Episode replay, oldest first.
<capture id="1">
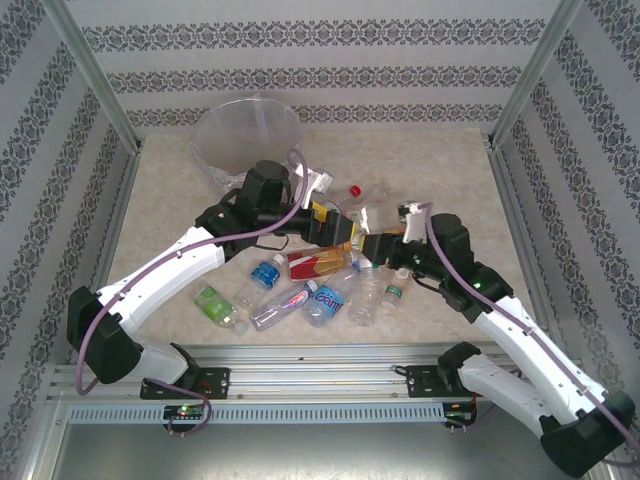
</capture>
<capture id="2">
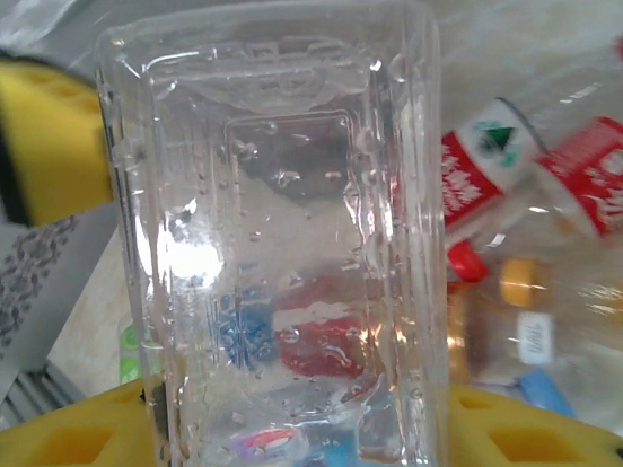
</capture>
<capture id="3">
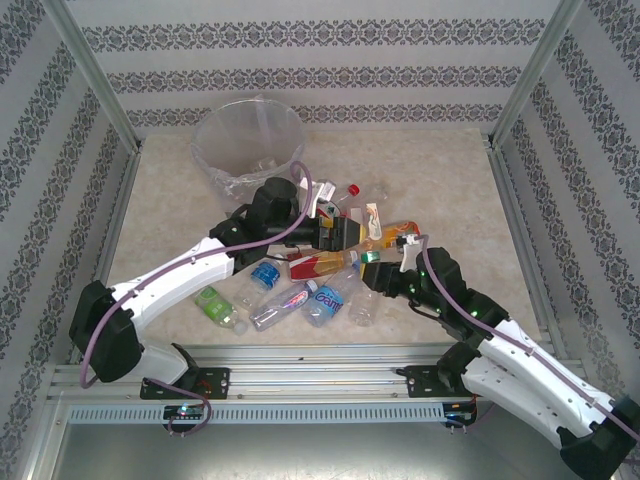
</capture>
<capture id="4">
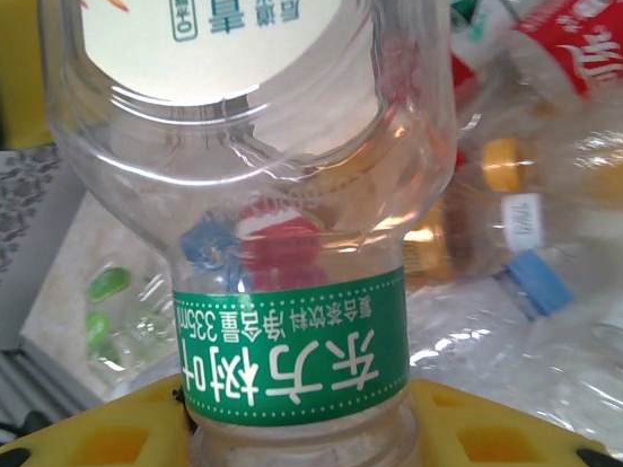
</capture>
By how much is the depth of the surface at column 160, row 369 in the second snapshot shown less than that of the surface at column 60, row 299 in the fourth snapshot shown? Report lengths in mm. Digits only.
532

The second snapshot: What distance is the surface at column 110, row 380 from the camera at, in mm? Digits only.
544

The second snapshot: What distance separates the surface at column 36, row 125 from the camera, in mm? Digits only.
142

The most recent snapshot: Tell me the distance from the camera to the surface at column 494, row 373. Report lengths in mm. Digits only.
240

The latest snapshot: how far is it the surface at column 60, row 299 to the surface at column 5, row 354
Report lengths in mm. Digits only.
163

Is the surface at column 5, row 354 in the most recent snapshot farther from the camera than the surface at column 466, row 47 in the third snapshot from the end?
yes

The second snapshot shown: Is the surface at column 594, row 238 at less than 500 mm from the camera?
yes

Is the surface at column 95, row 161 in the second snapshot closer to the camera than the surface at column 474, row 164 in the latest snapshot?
yes

